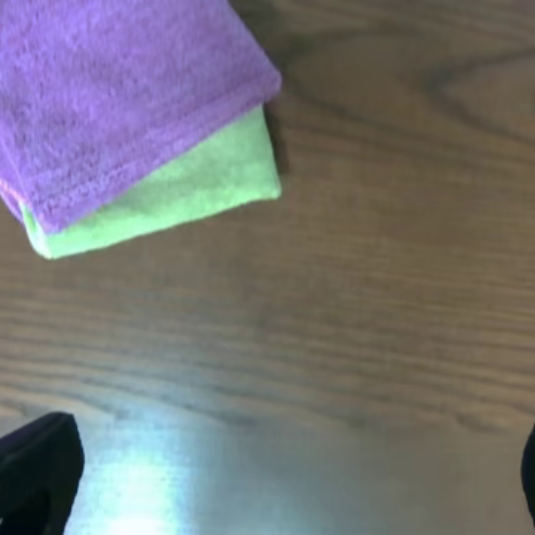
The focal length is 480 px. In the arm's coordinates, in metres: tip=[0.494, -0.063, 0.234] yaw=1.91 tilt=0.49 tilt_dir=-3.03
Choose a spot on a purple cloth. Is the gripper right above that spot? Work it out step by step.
Purple cloth: pixel (104, 82)
Spot straight below the gripper: (253, 324)
Offset right in the image ~ -0.080 m
Offset up in the image ~ 0.132 m
Image right, in the arm's axes = (cos(yaw), sin(yaw)) = (cos(1.91), sin(1.91)) = (-0.333, 0.943)
Image up, in the arm's axes = (-sin(yaw), cos(yaw)) = (-0.943, -0.333)
Move = offset right * image right + offset up * image up = -0.080 * (-0.333, 0.943) + 0.132 * (-0.943, -0.333) = (-0.098, -0.119) m
Target = tip + move = (0.494, -0.063) + (-0.098, -0.119) = (0.396, -0.182) m
Length of the move = sqrt((-0.098)**2 + (-0.119)**2) = 0.154 m
Lined up (within 0.02 m)? 0.154 >= 0.02, so no
